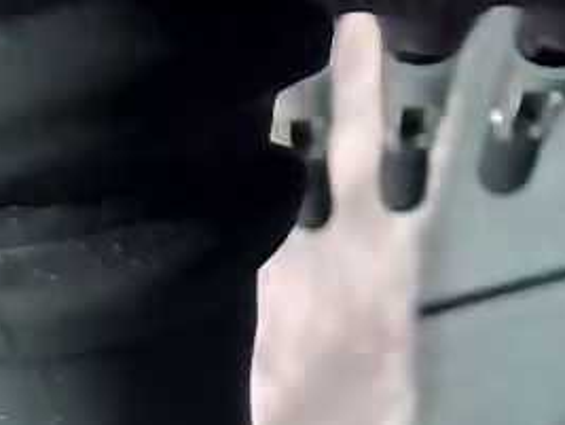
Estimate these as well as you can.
For the spot at (422, 155) and the spot at (77, 383), whose distance to the camera is larger? Answer in a sentence.
Checking the spot at (422, 155) against the spot at (77, 383), the farther from the camera turns out to be the spot at (422, 155).

farther from camera: the spot at (422, 153) or the spot at (394, 244)? Answer in a sentence.
In this photo, of the spot at (422, 153) and the spot at (394, 244), the more distant one is the spot at (394, 244).

Tell me how far into the scene the spot at (244, 309) sits, measured from the camera. Answer in a sentence.
Along the camera's viewing axis, the spot at (244, 309) is 7 centimetres out.

Please tell me whether the spot at (56, 373) or the spot at (432, 37) is farther from the camera. Answer in a sentence.
Given the spot at (56, 373) and the spot at (432, 37), the farther one from the lens is the spot at (432, 37).

Kindly provide the distance between the spot at (432, 37) and the spot at (244, 309). Answer in a sentence.
The straight-line distance between the spot at (432, 37) and the spot at (244, 309) is 6 centimetres.

What's the distance between the spot at (422, 155) and the spot at (56, 373)? Answer in a sentence.
The spot at (422, 155) and the spot at (56, 373) sit about 14 centimetres from each other.

How far are the spot at (77, 383) and the spot at (422, 153) from each other? Answer in a sentence.
Measured in 3D, the distance from the spot at (77, 383) to the spot at (422, 153) is 14 centimetres.

